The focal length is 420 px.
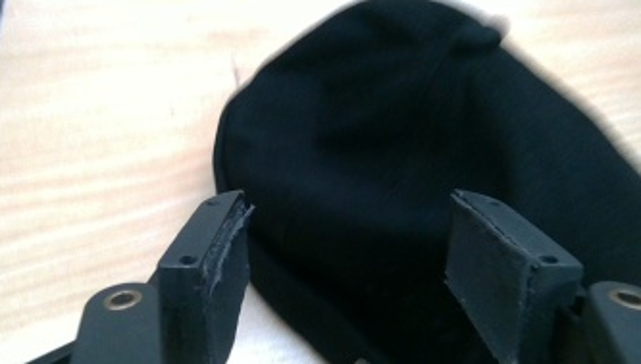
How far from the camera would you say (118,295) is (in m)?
0.07

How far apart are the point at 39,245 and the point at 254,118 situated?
0.388 ft

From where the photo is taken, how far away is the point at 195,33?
0.30m

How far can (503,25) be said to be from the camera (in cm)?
33.1

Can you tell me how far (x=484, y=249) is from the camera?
8.8 cm

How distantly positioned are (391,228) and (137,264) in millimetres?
117

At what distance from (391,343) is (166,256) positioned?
0.12 meters

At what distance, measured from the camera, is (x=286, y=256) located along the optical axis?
177mm

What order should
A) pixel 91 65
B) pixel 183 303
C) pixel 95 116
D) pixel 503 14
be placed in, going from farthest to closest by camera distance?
pixel 503 14
pixel 91 65
pixel 95 116
pixel 183 303

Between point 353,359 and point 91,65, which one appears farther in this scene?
point 91,65

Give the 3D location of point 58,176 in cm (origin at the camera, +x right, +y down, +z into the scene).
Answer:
(-13.8, -0.3, 21.5)

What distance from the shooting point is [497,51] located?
0.19 metres

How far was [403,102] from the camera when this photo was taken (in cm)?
18.9

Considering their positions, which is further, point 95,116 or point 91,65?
point 91,65

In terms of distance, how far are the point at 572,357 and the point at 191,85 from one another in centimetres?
24.9

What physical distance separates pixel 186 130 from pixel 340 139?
99 mm

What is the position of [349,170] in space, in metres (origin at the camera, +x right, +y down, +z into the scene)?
(0.013, -0.005, 0.187)

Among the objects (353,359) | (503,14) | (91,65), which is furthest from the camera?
(503,14)

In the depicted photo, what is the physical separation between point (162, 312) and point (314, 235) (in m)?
0.11

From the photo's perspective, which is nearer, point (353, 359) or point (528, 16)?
point (353, 359)

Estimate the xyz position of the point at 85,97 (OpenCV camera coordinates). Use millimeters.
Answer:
(-143, -52, 251)

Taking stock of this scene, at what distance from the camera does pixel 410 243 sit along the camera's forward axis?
15.5cm

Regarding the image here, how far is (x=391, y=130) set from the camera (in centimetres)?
19.1
